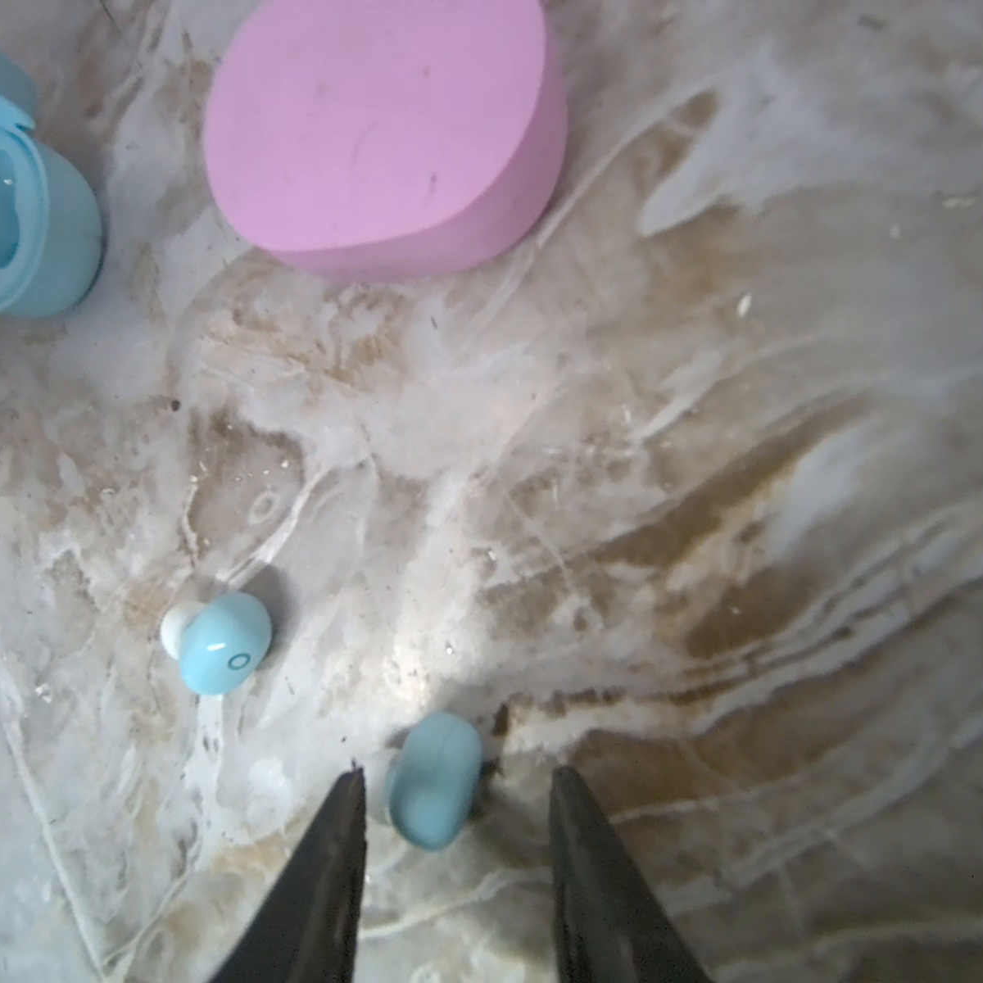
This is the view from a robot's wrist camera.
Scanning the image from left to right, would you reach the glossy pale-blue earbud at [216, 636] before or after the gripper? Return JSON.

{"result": "before"}

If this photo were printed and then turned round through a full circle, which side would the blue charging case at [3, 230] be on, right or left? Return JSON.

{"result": "left"}

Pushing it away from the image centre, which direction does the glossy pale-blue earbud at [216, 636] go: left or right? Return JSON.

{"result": "left"}

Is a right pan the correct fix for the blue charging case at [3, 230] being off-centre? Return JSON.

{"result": "no"}

